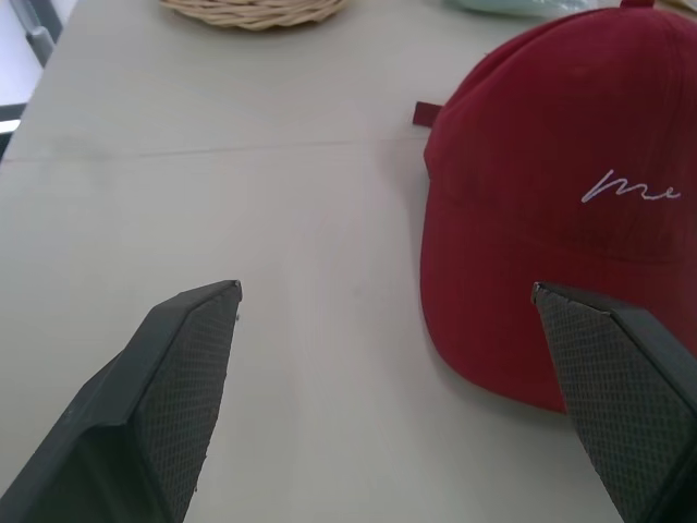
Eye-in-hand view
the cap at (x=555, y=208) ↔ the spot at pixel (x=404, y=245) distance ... 87 millimeters.
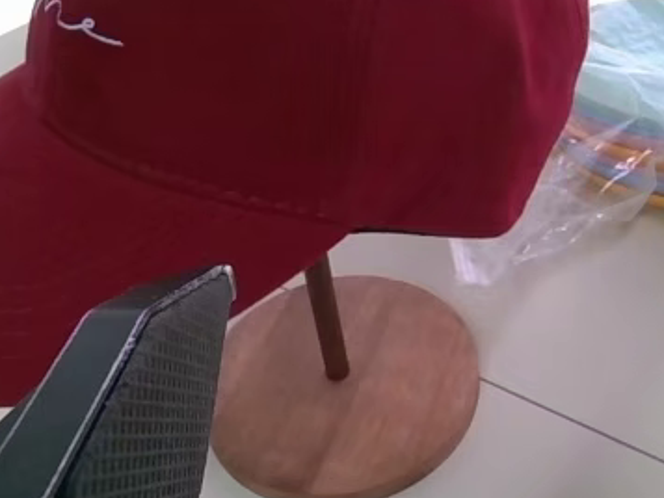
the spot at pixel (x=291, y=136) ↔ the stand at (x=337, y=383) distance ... 211 millimeters.
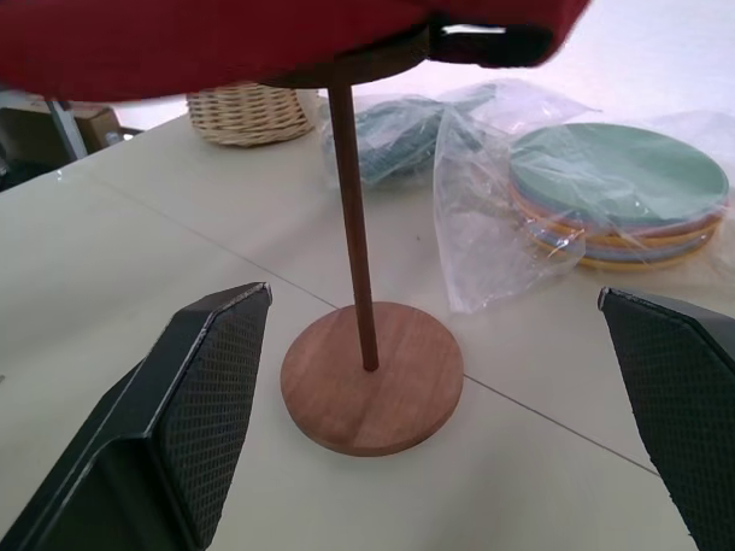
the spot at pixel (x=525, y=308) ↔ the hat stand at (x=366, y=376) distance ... 161 millimeters.
